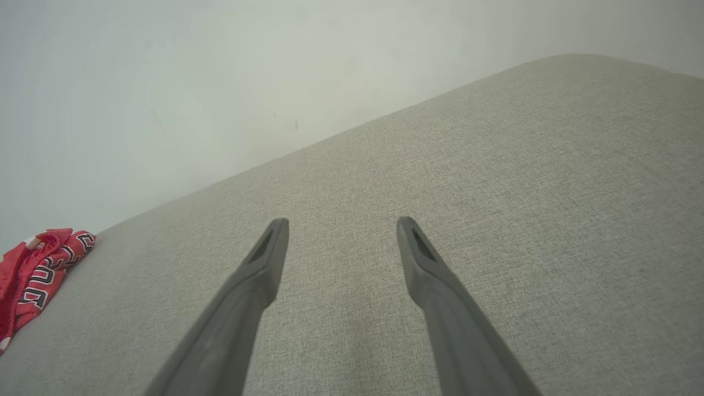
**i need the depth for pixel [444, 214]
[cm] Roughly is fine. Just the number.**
21

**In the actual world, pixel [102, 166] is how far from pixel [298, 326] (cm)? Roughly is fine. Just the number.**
76

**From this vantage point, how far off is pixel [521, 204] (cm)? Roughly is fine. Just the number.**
20

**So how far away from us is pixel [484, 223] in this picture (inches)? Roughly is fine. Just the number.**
8

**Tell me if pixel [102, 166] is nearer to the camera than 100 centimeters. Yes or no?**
Yes.

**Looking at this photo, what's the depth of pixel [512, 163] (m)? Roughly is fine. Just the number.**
0.23

